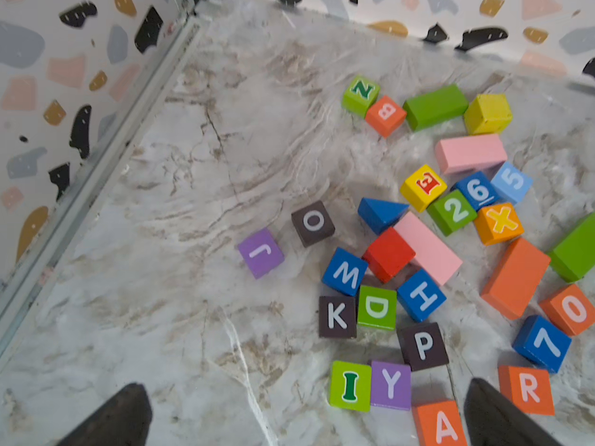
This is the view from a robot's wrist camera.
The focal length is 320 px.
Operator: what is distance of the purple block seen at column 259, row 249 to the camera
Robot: About 269 millimeters.
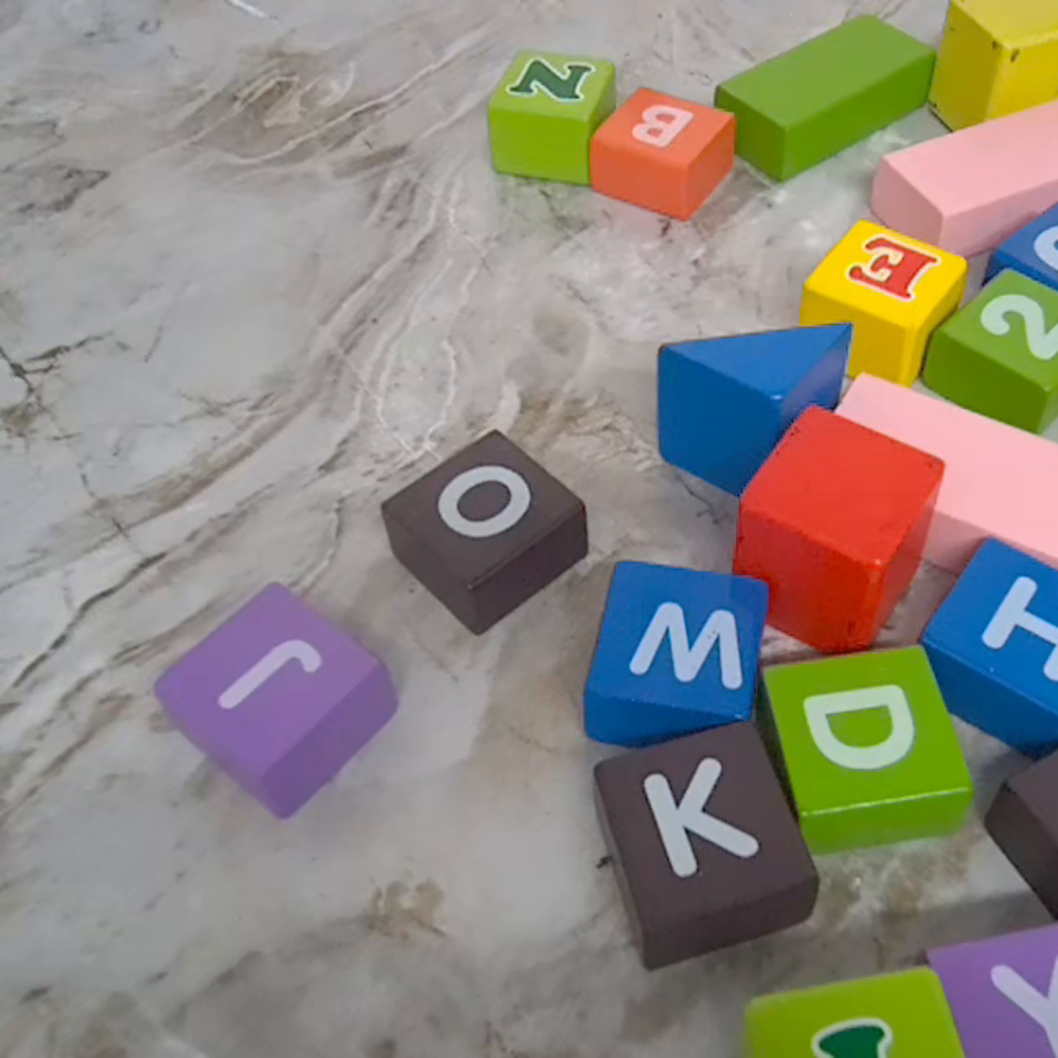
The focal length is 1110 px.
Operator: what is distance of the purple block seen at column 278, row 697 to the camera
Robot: About 192 millimeters.
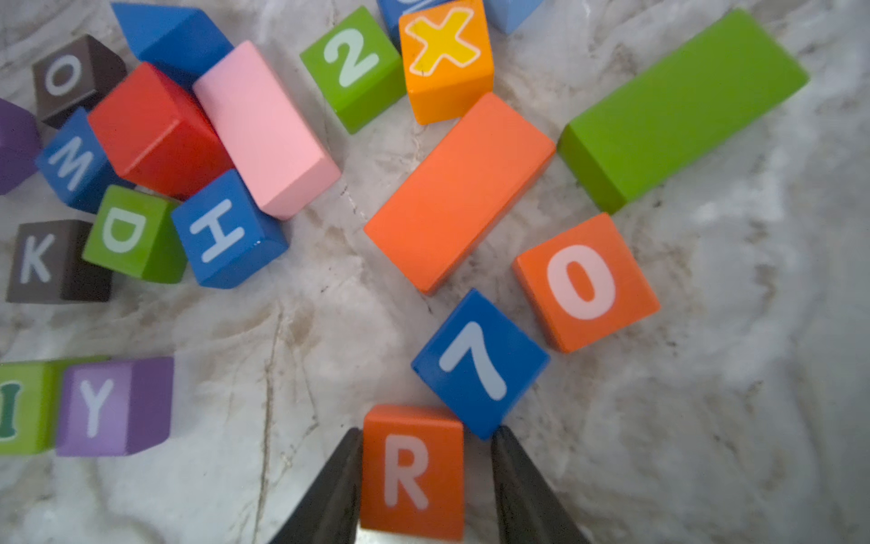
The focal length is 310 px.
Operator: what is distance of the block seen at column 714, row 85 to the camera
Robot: About 88 millimeters.
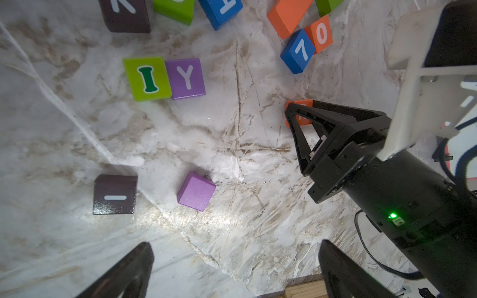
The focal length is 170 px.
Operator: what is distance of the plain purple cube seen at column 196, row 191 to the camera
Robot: About 170 millimeters.
